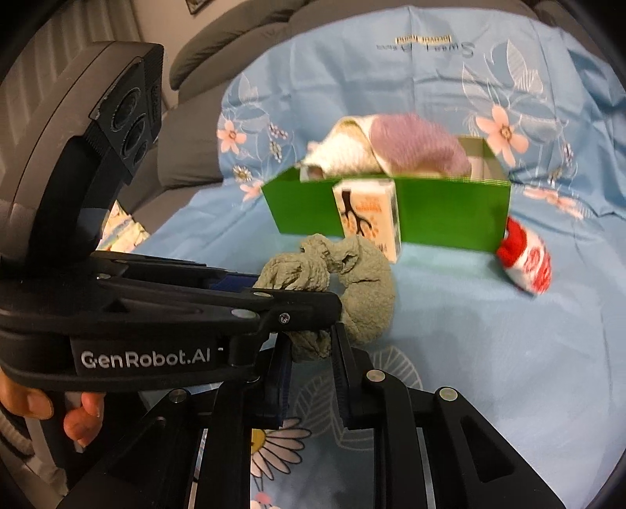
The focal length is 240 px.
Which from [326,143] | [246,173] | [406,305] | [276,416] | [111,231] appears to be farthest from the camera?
[111,231]

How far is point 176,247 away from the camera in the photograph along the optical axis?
0.379 m

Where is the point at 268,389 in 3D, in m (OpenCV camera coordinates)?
(-0.014, 0.041, 0.072)

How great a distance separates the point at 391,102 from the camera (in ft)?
1.054

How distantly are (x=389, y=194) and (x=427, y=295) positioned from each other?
0.087 meters

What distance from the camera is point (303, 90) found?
399 millimetres

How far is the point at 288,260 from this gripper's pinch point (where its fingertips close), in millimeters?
43

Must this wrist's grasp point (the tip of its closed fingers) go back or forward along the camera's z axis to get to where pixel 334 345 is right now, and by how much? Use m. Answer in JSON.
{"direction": "back", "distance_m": 0.031}

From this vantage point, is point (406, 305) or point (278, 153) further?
point (278, 153)

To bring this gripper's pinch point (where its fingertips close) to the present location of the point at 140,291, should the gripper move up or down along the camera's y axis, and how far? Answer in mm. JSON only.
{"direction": "up", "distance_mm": 30}

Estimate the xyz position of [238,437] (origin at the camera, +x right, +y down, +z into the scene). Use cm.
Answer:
(-1.9, 4.4, 5.0)

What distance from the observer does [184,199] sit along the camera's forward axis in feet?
2.156

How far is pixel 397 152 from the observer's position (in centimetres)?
20.5

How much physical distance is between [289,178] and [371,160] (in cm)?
12.5

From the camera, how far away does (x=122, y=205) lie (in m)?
0.798

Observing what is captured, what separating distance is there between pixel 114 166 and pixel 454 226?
0.802 feet

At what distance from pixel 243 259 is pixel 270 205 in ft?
0.247

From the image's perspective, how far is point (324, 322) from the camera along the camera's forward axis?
0.369 ft

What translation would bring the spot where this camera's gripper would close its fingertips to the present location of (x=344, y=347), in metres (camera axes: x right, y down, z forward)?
(0.013, -0.004, -0.035)

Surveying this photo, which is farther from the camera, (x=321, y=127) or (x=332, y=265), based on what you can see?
(x=321, y=127)

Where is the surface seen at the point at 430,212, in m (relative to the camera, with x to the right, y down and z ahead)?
(0.107, -0.049, 0.193)

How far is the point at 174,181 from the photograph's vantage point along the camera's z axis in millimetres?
765

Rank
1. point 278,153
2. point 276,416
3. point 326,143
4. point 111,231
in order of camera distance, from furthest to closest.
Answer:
point 111,231 > point 278,153 > point 326,143 > point 276,416

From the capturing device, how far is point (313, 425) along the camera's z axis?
126mm

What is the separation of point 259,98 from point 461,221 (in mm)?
534

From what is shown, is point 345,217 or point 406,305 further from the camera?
point 345,217

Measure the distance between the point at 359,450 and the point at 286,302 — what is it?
0.099 metres
